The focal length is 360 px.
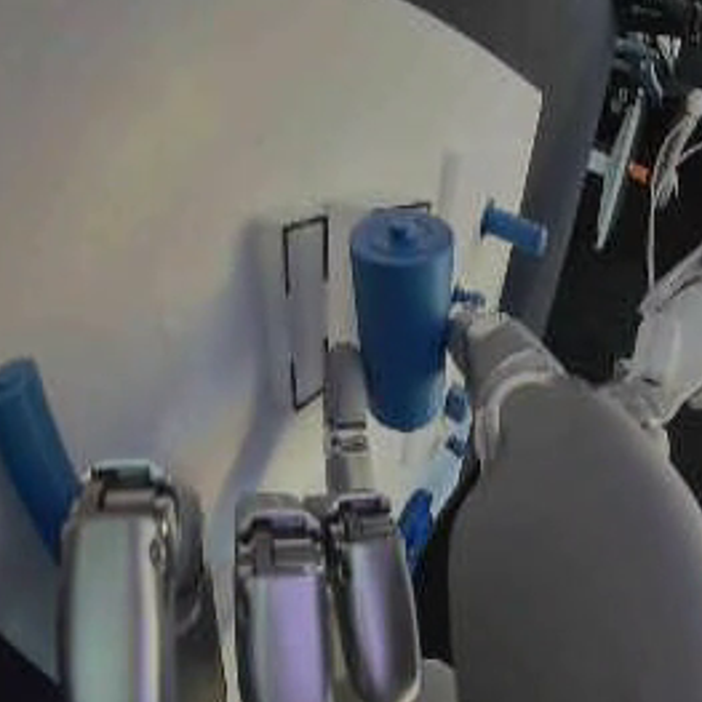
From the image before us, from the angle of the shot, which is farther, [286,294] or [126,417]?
[286,294]

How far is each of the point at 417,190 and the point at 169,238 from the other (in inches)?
4.73

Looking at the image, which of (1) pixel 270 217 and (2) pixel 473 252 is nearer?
(1) pixel 270 217

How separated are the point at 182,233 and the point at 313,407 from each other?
0.089 m

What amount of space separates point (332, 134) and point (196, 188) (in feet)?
0.171

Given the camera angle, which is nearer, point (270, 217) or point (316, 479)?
point (270, 217)

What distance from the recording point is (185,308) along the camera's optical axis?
10.2 cm

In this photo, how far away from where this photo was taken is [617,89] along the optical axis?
1.076m

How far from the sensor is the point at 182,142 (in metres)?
0.086

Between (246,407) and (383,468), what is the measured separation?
0.135 m

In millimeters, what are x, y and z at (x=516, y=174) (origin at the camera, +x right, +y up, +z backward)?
(128, 122, -266)

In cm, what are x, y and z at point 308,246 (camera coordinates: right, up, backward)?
(-1.5, 2.8, -12.2)

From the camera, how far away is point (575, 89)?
1.106ft

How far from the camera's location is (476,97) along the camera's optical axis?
18.5cm

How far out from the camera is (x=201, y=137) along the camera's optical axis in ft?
0.295

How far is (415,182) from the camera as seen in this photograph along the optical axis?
169 millimetres

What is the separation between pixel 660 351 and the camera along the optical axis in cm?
24.8

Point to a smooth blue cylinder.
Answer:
(399, 316)
